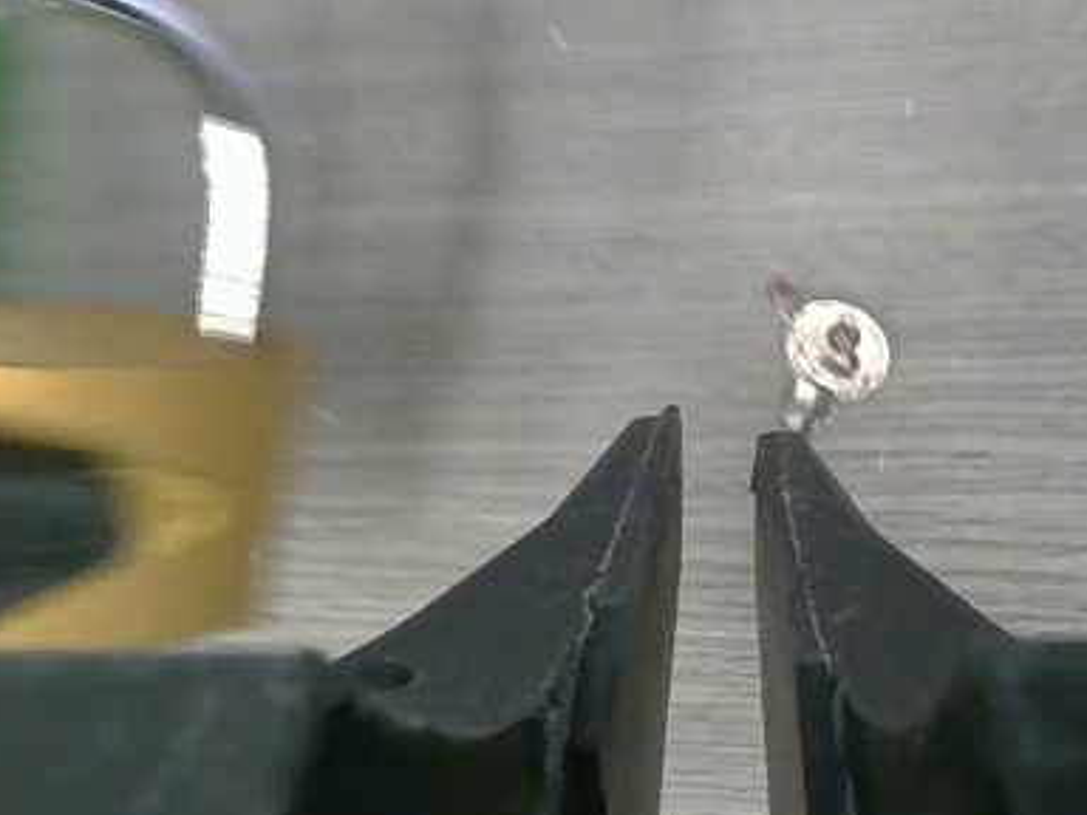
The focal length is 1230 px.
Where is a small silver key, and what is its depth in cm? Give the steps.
Location: (836, 349)
Endpoints: (789, 358), (887, 346)
Size in pixels = √((887 - 789)² + (358 - 346)²) = 99 px
Actual size ≈ 1.9 cm
Distance = focal length · actual size / size in pixels = 1230 · 1.9 / 99 = 23.6 cm
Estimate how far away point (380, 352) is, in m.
0.250
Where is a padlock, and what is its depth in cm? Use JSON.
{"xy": [128, 386], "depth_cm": 16.1}
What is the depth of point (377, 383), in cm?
25.0
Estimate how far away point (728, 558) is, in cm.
23.9
